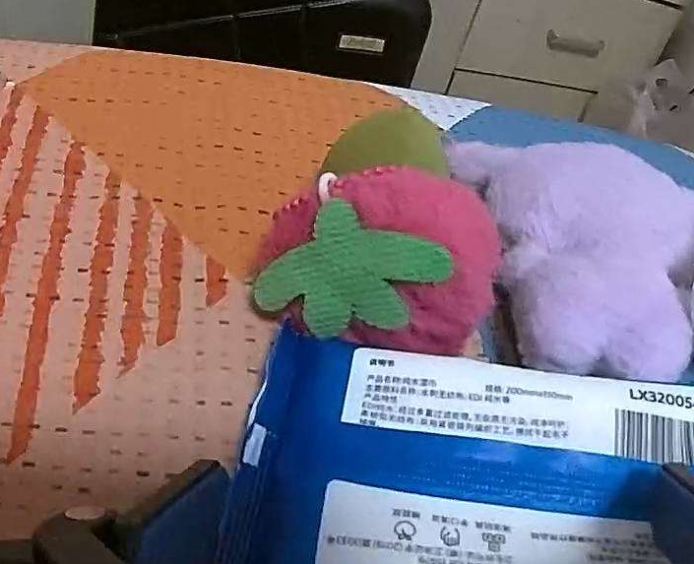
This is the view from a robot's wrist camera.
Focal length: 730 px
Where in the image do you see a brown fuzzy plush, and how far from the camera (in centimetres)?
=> Not in frame
